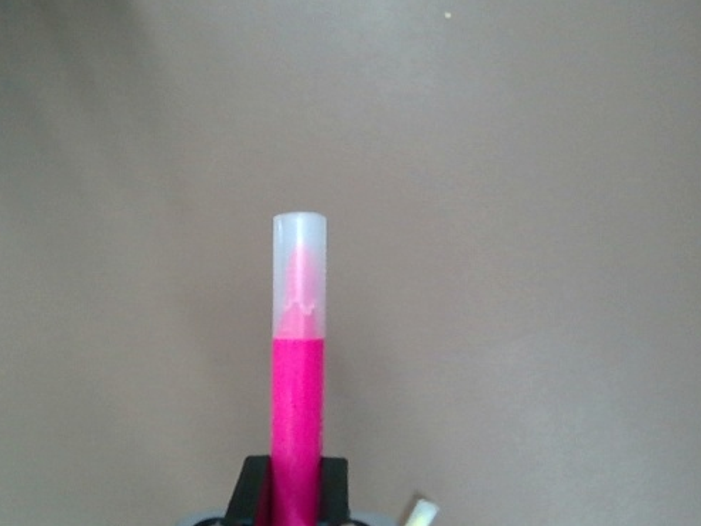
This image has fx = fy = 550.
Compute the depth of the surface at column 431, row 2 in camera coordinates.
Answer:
The surface at column 431, row 2 appears at a camera distance of 14 inches.
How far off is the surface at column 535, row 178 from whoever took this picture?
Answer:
The camera is separated from the surface at column 535, row 178 by 15 inches.
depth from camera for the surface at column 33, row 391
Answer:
The estimated depth of the surface at column 33, row 391 from the camera is 16 inches.
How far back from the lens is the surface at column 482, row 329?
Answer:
The depth of the surface at column 482, row 329 is 15 inches.
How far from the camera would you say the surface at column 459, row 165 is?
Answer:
The surface at column 459, row 165 sits 15 inches from the camera.
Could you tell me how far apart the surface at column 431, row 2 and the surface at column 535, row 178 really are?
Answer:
distance from the surface at column 431, row 2 to the surface at column 535, row 178 is roughly 5 inches
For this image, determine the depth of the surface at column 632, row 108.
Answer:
The distance between the lens and the surface at column 632, row 108 is 14 inches.
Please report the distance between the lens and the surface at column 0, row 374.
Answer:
From the look of it, the surface at column 0, row 374 is 16 inches from the camera.
